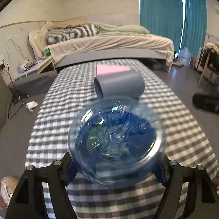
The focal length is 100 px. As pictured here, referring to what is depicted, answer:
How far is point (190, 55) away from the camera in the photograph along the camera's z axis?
173.3 cm

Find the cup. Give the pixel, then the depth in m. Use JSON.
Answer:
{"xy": [116, 140], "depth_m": 0.083}

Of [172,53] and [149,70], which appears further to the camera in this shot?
[172,53]

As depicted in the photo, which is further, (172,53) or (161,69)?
(161,69)

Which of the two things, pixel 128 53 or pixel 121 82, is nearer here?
pixel 121 82

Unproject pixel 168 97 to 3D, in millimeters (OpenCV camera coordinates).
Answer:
(161, -34, 249)

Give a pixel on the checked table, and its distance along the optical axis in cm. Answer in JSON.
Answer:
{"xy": [178, 118], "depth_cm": 19.7}

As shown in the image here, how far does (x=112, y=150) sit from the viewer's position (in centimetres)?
7.8

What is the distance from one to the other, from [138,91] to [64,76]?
0.310 m

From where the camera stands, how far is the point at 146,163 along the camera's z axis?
6.7 cm

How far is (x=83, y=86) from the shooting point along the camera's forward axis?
0.306 meters

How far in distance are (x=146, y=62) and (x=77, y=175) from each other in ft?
6.502

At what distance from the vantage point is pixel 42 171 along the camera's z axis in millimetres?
61

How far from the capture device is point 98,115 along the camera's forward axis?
0.096m

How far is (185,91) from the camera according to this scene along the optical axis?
111.5cm

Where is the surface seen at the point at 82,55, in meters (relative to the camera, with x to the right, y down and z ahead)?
(-0.370, -0.728, 1.236)

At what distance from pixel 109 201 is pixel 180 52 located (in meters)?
3.140

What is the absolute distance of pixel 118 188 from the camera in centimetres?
11.3

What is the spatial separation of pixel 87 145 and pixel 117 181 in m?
0.040
